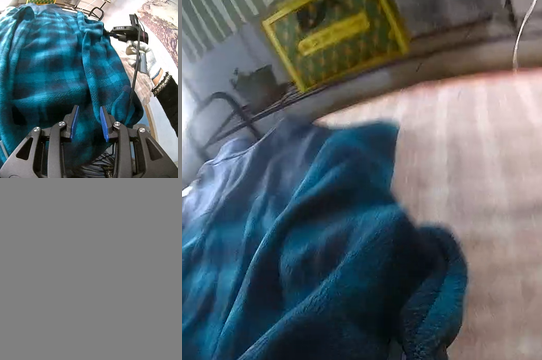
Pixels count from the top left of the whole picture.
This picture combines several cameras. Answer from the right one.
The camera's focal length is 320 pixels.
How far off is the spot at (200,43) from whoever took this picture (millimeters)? 968 mm or so.
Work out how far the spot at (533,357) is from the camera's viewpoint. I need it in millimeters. It's 121 mm away.
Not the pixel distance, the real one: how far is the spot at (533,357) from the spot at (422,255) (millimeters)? About 76 mm.
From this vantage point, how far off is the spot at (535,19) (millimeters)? 847 mm.
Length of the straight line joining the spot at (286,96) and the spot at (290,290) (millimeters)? About 1026 mm apart.
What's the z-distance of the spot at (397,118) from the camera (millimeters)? Close to 358 mm.
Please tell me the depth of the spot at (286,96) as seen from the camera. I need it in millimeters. 1097 mm or so.
